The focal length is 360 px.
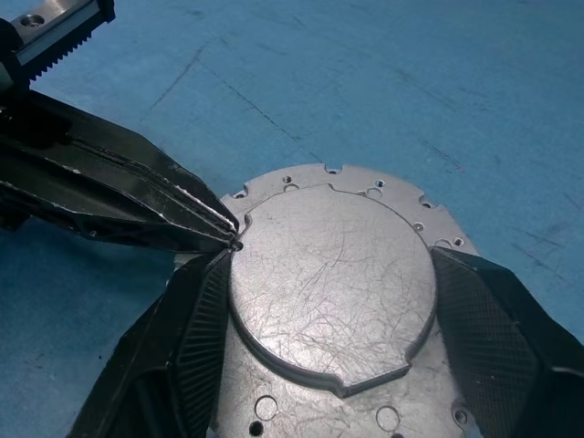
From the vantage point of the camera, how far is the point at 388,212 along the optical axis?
10.7 cm

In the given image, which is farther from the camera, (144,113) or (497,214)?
(144,113)

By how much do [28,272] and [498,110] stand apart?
0.825 feet

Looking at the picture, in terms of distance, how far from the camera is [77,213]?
0.306ft

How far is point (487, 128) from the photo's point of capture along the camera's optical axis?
20.0cm

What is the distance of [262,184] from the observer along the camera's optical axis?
0.121 metres

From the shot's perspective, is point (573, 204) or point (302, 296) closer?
point (302, 296)

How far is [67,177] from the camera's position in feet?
0.319

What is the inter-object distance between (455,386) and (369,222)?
0.047m

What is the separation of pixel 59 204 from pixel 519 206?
18.8 centimetres

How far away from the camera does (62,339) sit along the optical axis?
127mm

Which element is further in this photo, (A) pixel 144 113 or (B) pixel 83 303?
(A) pixel 144 113

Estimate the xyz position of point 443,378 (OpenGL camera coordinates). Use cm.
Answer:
(3.7, -3.8, -8.5)

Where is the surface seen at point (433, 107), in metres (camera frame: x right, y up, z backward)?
(0.085, 0.065, -0.208)

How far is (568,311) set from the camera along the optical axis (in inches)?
5.49

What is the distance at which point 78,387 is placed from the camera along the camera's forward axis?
0.390ft

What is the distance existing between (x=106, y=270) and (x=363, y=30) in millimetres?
225

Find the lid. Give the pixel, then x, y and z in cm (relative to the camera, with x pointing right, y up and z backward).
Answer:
[328, 273], at (1.1, -1.5, -9.6)
